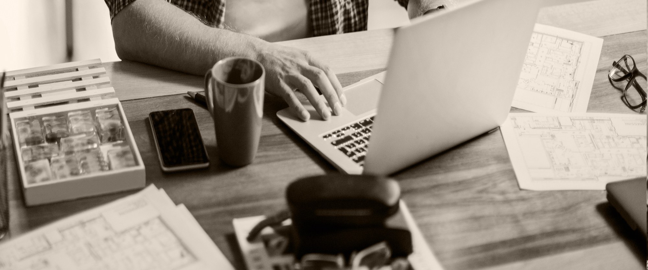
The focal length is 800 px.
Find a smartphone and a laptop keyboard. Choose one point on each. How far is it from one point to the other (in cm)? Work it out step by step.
Smartphone: at (178, 140), depth ≈ 120.4 cm
Laptop keyboard: at (352, 139), depth ≈ 122.6 cm
Difference in the image plane ≈ 26.2 cm
Depth difference = 122.6 - 120.4 = 2.2 cm
Straight-line distance = √(difference in the image plane² + depth difference²) = √(26.2² + 2.2²) = 26.3 cm
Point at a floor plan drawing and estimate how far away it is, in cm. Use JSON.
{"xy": [557, 71], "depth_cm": 142.1}
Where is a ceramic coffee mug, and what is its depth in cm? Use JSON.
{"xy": [236, 108], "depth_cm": 111.0}
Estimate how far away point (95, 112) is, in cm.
119.1
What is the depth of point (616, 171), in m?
1.22
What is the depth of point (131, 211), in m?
1.08
